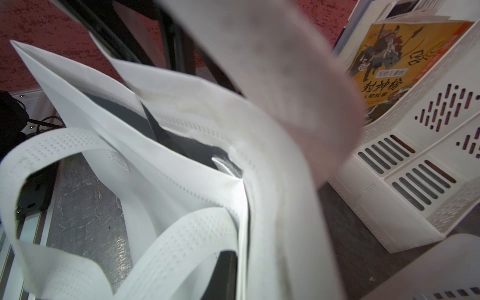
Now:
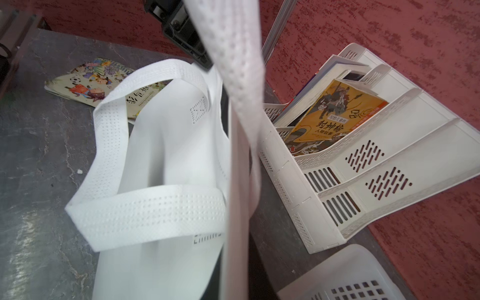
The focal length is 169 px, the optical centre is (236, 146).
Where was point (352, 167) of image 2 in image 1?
[429, 126]
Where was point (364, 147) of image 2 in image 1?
[443, 95]
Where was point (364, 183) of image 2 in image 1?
[454, 143]
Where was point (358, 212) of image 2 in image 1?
[452, 184]
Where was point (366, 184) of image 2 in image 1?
[457, 143]
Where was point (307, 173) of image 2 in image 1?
[363, 150]
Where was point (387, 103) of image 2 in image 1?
[470, 23]
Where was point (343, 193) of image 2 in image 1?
[423, 162]
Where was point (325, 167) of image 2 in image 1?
[388, 136]
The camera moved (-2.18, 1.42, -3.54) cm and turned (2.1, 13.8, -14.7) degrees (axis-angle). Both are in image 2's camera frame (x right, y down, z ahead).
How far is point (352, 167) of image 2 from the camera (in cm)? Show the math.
In image 1: (429, 126)
Lens distortion: small
Without the rotation = (429, 126) rotated by (-2.1, -13.8, 14.7) degrees = (353, 171)
Shift in y = 171 - 167 = 4 px, too small to triangulate
Depth ≈ 48.8 cm
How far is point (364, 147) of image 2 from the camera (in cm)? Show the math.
In image 1: (443, 95)
Lens distortion: small
Without the rotation = (443, 95) rotated by (-2.1, -13.8, 14.7) degrees = (367, 150)
Shift in x = 367 - 364 = 3 px, too small to triangulate
Depth ≈ 46.0 cm
